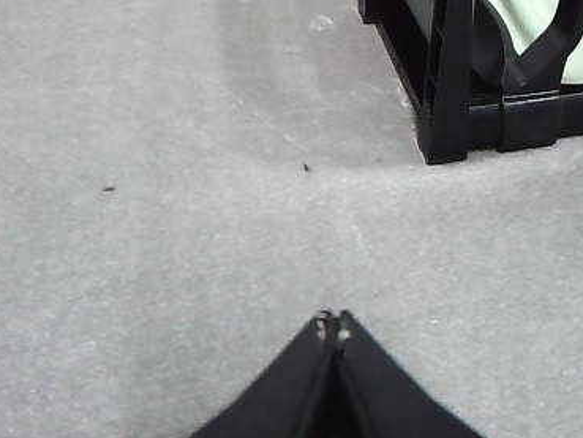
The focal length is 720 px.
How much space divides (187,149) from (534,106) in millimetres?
137

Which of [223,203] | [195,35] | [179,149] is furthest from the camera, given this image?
[195,35]

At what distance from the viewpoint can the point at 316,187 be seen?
0.873 feet

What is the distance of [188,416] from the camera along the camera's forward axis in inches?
8.07

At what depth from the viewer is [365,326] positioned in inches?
8.79

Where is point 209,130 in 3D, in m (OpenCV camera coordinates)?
(-0.033, -0.036, 0.290)

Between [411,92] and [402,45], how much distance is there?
0.03m

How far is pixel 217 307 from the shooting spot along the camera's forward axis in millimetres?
230

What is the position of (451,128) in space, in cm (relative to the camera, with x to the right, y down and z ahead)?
(6.1, -3.4, 26.8)

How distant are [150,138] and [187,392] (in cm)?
11.6

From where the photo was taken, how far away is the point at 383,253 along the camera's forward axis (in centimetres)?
24.3

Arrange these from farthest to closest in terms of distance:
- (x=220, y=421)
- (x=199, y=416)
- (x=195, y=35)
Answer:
(x=195, y=35) → (x=199, y=416) → (x=220, y=421)

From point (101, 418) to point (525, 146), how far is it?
0.18 m

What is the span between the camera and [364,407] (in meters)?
0.09

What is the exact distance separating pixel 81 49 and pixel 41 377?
0.563ft

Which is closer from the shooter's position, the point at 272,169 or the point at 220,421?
the point at 220,421

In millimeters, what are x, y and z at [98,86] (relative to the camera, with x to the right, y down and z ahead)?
(-83, -57, 312)

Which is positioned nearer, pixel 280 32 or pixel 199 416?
pixel 199 416

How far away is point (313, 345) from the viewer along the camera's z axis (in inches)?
4.47

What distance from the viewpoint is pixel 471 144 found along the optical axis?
0.28m

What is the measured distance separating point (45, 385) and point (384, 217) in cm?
12.2

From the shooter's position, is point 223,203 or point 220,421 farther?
point 223,203

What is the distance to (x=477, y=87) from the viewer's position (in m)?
0.28
